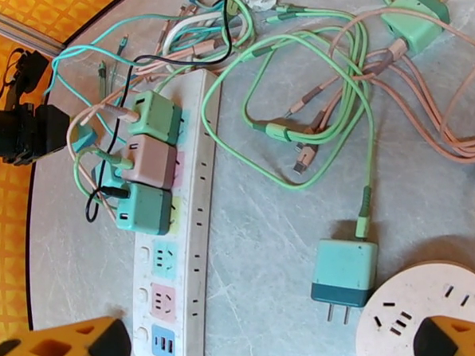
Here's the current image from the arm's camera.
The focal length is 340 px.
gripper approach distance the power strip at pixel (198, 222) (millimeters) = 181
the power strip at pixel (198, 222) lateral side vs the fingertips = left
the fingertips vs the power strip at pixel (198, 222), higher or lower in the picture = lower
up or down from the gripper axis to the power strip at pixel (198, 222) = down
